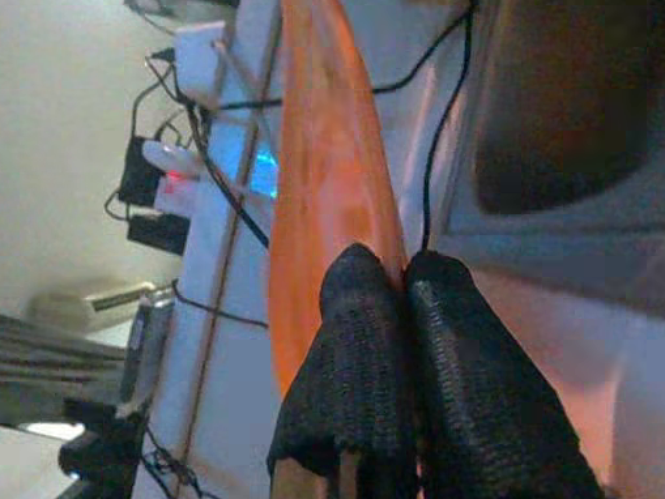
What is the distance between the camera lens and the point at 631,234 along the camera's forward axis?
150 mm

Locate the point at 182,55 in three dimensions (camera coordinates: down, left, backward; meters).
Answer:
(-0.171, 0.132, -0.467)

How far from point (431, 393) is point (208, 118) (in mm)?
471

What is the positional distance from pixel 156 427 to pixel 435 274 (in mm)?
505

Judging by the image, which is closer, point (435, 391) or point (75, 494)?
point (435, 391)

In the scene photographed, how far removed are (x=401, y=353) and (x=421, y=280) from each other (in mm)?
18

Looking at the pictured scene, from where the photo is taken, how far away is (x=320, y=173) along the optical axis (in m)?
0.192

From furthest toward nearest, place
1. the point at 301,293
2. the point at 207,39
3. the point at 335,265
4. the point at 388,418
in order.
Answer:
the point at 207,39, the point at 301,293, the point at 335,265, the point at 388,418

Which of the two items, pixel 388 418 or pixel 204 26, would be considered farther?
pixel 204 26

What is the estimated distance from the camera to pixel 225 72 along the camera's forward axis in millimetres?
478

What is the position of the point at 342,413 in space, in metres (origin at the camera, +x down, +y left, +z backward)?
(0.019, -0.001, -0.061)

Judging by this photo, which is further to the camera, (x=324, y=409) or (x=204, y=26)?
(x=204, y=26)

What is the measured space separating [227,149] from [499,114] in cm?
24.7

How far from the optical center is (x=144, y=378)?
49.4cm

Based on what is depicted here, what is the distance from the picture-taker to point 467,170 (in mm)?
427

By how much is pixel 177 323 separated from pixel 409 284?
46.2 cm

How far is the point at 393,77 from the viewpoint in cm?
51.6

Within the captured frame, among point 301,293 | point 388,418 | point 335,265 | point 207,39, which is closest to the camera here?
point 388,418

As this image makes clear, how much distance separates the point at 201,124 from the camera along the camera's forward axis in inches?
19.76

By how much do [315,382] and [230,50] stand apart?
1.517 ft

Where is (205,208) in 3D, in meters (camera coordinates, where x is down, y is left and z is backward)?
(-0.039, 0.121, -0.515)

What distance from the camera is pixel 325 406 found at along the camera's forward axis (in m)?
0.062

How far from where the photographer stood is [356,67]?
11.1 centimetres
